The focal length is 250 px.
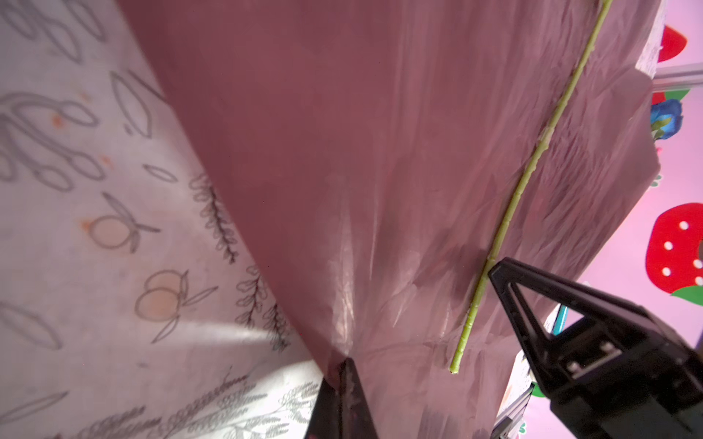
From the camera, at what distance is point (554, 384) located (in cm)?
14.9

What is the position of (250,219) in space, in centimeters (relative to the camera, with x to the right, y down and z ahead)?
(-2.7, -0.3, 7.2)

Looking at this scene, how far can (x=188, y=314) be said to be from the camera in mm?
69

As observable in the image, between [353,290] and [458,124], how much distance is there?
78 mm

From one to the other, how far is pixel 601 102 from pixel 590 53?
0.069m

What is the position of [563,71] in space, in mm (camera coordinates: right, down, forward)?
(142, -95, 157)

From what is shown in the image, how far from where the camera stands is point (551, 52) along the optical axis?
137 mm

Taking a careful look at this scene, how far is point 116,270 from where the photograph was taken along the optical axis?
2.23 inches

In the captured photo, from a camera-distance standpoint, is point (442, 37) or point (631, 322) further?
point (631, 322)

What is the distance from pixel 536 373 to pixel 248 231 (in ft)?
0.628

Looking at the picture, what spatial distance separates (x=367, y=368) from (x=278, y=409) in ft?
0.159

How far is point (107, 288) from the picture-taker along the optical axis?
0.185ft

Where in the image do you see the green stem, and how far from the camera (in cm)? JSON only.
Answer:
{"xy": [520, 191], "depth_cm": 17.4}

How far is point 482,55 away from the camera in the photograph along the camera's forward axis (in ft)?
0.318

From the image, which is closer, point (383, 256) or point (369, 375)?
point (383, 256)

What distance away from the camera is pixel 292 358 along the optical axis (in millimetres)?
97

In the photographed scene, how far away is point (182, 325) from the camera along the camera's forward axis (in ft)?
0.225
